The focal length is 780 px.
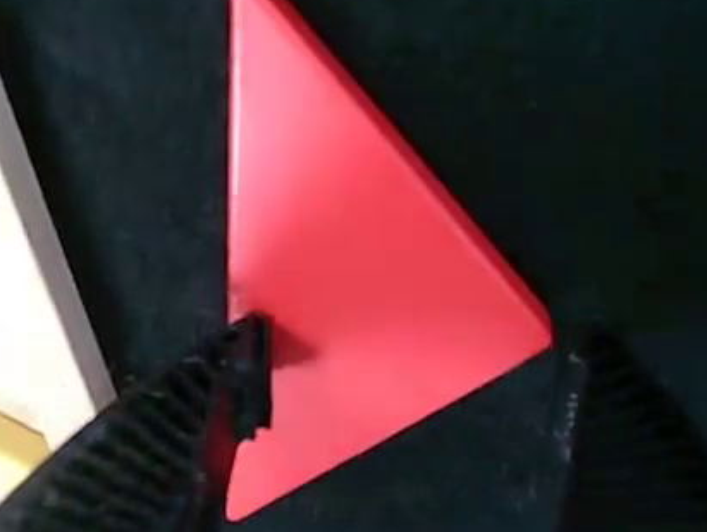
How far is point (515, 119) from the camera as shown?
11.0 cm

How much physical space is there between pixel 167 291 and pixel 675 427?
0.076m

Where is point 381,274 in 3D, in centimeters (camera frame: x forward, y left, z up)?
(12.0, -0.4, -0.1)

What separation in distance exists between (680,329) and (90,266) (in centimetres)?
9.5

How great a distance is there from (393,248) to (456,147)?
0.70 inches

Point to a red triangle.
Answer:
(362,283)

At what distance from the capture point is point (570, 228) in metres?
0.119

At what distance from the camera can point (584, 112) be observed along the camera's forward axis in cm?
11.0

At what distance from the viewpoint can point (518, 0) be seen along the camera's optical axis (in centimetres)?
10.2

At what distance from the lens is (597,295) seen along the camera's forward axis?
125 mm

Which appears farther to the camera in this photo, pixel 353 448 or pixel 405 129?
pixel 353 448

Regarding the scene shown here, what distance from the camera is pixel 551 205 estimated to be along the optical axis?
0.117 meters

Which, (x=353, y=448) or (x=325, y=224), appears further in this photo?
(x=353, y=448)

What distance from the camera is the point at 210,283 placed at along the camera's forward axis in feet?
0.406

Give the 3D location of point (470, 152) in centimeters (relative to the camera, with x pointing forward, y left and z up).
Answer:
(11.3, -1.7, 1.6)

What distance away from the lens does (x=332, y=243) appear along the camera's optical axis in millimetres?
117

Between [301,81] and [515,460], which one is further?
[515,460]

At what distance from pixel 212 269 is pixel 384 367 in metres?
0.032
